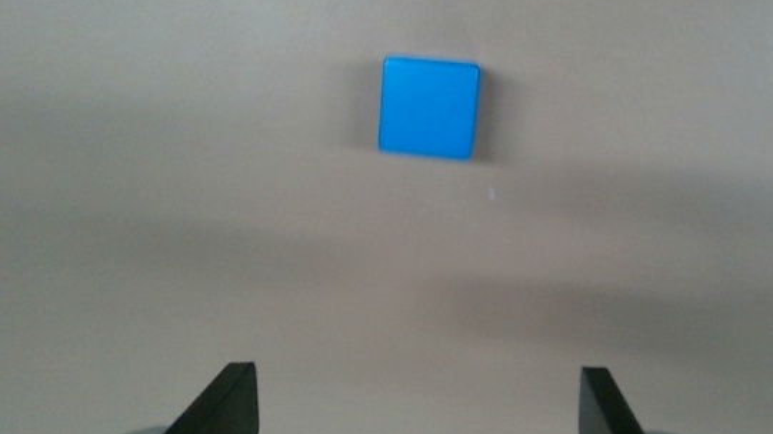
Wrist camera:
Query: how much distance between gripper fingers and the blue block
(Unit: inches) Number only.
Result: 6.2
